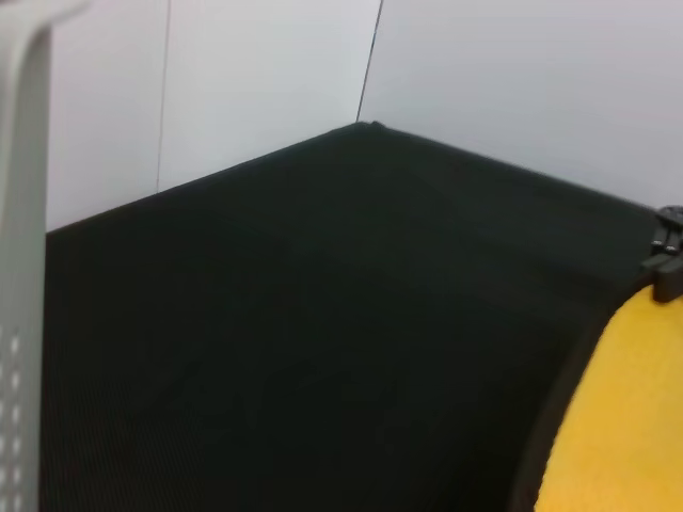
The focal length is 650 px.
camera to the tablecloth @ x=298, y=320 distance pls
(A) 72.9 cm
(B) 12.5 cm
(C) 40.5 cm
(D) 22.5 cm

(C) 40.5 cm

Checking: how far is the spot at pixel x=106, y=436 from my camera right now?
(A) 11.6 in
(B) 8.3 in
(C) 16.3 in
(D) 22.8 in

(A) 11.6 in

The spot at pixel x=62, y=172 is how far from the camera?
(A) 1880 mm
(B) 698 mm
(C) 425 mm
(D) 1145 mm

(C) 425 mm

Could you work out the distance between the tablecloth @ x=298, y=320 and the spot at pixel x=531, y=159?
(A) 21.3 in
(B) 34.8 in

(A) 21.3 in

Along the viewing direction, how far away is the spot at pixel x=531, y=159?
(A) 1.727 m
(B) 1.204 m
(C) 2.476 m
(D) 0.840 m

(D) 0.840 m

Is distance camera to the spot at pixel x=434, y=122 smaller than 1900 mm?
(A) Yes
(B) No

(A) Yes

